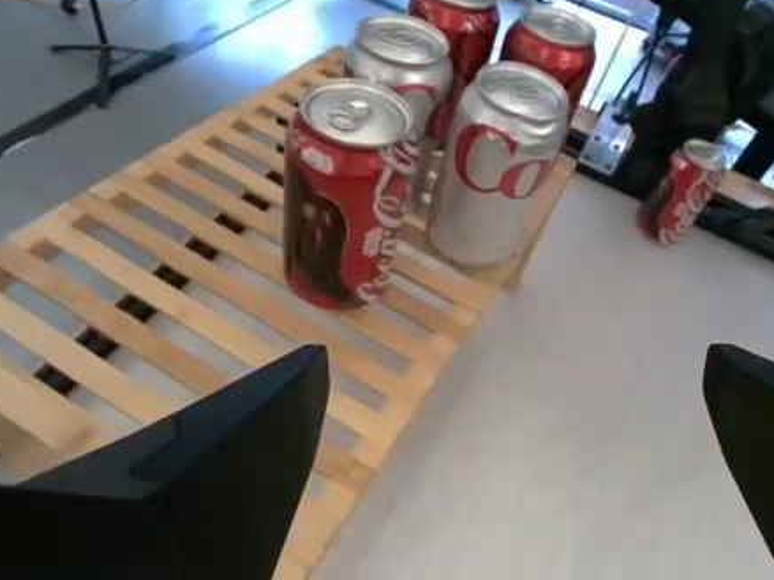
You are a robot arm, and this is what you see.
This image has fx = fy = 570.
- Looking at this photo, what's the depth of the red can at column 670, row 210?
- 67.3 centimeters
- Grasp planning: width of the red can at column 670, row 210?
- 5.6 centimeters
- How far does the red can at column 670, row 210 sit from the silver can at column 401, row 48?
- 45.9 centimeters
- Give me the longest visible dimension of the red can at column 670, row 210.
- 12.6 centimeters
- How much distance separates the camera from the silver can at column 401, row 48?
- 31.7 centimeters
